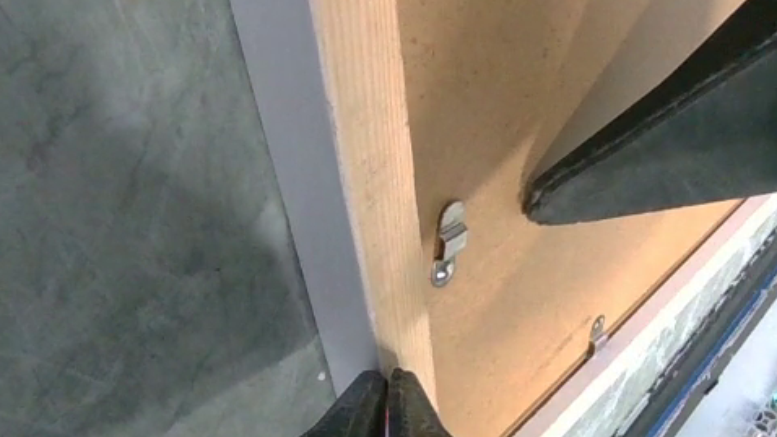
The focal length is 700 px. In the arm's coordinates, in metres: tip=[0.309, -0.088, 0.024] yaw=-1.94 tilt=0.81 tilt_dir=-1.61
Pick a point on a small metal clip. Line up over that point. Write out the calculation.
Small metal clip: pixel (455, 213)
Spot straight below the gripper: (333, 343)
Offset right in the image ≈ 0.030 m
Offset up in the image ≈ 0.025 m
Image right, in the arm's axes = (cos(yaw), sin(yaw)) = (cos(-1.94), sin(-1.94)) = (-0.361, -0.933)
Image up, in the arm's axes = (-sin(yaw), cos(yaw)) = (0.933, -0.361)
Move = offset right × image right + offset up × image up = 0.030 × (-0.361, -0.933) + 0.025 × (0.933, -0.361) = (0.012, -0.037) m
Target = tip + move = (0.309, -0.088) + (0.012, -0.037) = (0.321, -0.125) m
Length of the move = √(0.012² + (-0.037)²) = 0.039 m
Already lined up (within 0.02 m)? 0.039 ≥ 0.02, so no
